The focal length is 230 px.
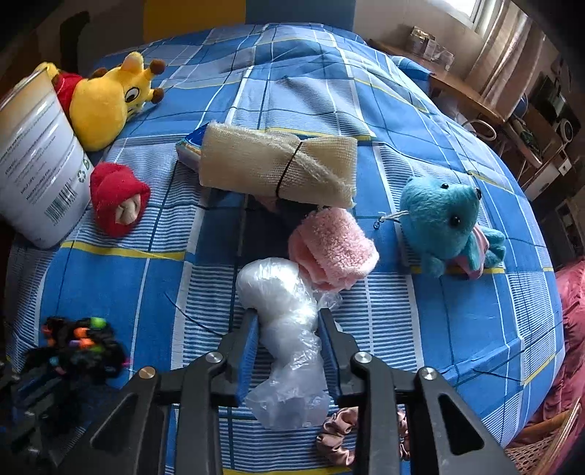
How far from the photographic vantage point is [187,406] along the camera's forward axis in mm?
50

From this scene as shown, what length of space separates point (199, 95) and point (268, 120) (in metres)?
0.143

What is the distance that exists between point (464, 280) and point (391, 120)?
0.780 feet

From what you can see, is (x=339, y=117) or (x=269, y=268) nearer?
(x=269, y=268)

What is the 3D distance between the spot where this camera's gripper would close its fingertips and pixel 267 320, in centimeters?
2.3

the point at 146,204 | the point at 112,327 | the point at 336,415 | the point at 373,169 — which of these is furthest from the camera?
the point at 373,169

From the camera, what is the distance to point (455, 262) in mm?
173

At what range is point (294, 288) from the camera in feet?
0.373

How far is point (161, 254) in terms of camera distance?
0.154m

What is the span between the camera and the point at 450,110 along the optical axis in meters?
0.553

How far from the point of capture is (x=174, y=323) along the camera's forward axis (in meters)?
0.134

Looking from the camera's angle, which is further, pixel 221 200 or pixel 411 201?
pixel 221 200

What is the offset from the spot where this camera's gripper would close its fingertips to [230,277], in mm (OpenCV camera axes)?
(-40, -21, 23)

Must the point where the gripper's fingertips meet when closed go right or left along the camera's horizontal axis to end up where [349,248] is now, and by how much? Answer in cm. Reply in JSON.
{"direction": "right", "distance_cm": 3.7}

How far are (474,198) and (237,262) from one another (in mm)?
185

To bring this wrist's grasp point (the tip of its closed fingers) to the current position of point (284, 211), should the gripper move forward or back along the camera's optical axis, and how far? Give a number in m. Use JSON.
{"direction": "forward", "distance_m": 0.023}

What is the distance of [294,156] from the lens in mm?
131

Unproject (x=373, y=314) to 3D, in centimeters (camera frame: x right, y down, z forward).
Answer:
(6.2, 4.3, 14.9)

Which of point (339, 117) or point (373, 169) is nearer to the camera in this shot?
point (373, 169)

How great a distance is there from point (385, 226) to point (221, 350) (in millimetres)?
164

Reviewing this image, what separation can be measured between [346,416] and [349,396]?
6.5cm

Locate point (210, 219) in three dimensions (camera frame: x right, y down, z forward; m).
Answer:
(-0.061, -0.029, 0.171)

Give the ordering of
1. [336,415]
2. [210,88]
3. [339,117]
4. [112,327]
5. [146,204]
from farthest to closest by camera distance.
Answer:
[210,88]
[339,117]
[146,204]
[112,327]
[336,415]

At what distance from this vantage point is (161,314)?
0.135 metres

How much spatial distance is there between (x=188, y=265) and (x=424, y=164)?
28.3cm

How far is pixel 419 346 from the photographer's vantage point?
0.456ft

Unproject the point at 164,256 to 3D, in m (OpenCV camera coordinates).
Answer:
(-0.093, 0.001, 0.154)
